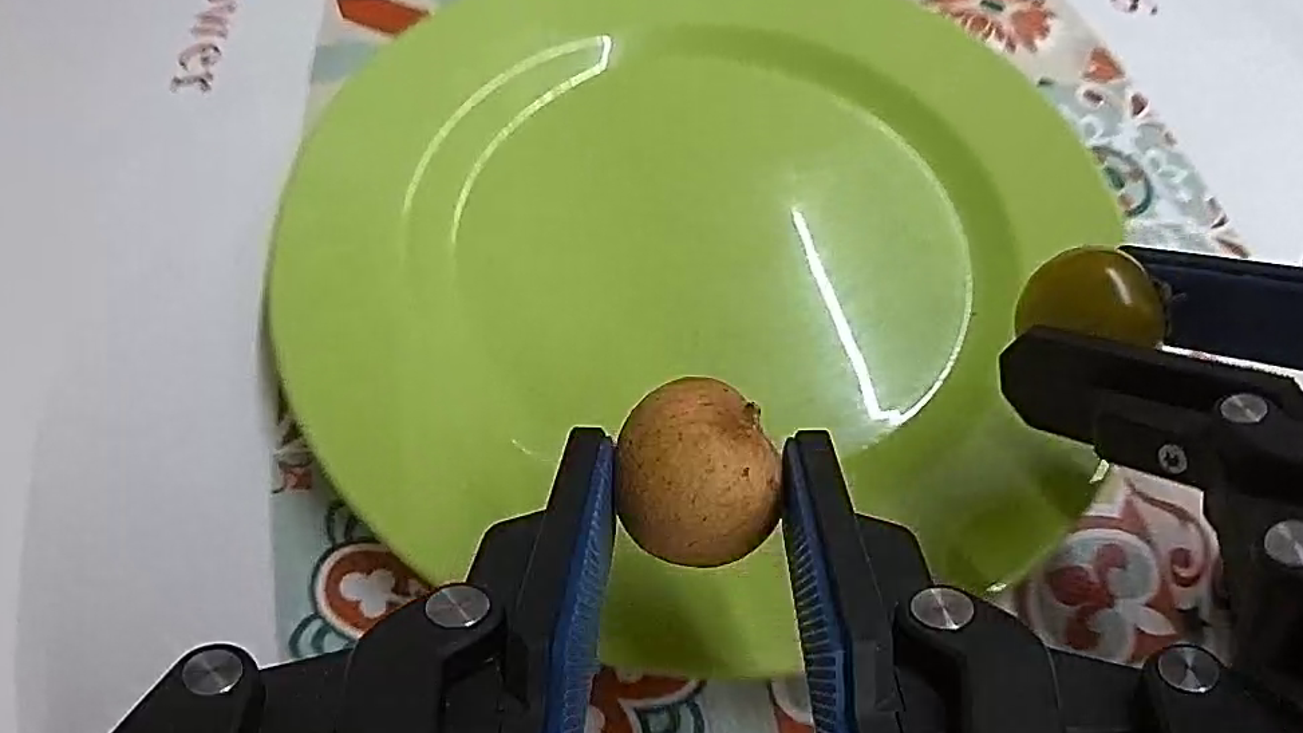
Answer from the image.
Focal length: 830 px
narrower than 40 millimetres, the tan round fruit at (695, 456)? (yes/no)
yes
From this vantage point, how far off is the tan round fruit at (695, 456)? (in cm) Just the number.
10.6
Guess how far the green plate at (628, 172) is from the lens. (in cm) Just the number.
22.2
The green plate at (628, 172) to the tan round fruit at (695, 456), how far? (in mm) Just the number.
127
